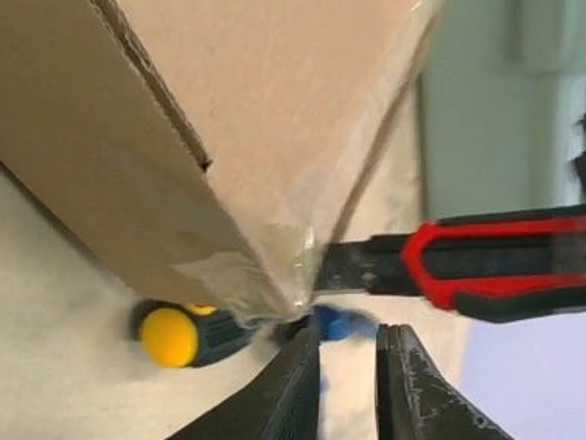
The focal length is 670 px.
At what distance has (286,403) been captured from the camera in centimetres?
9.8

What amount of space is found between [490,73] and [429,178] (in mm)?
103

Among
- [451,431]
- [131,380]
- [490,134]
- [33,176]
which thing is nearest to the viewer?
[451,431]

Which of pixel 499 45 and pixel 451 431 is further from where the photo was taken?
pixel 499 45

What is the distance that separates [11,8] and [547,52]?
358 mm

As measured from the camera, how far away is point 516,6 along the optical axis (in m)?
0.415

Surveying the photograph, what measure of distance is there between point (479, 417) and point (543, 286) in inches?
3.98

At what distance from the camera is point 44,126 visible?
0.528ft

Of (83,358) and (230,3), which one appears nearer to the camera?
(230,3)

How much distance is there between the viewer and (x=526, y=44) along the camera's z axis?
0.417 meters

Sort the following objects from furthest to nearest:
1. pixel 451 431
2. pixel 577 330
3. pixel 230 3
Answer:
1. pixel 577 330
2. pixel 230 3
3. pixel 451 431

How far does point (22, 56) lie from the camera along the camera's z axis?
5.60 inches

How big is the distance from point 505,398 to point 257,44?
0.709 meters

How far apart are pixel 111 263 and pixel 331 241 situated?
0.066m

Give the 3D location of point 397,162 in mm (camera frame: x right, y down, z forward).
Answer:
(76, -41, 474)

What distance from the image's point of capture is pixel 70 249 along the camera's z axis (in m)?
0.214

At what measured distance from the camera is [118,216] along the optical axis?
18.4 cm

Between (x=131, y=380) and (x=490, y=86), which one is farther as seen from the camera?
(x=490, y=86)

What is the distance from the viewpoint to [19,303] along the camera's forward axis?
0.200 m

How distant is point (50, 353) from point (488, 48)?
34.4cm

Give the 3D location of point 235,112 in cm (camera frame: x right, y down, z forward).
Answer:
(-1.3, -2.6, 16.4)

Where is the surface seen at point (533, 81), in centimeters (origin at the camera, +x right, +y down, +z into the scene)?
(16.2, -9.3, 43.0)

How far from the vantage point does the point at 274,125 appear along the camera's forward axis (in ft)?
0.587
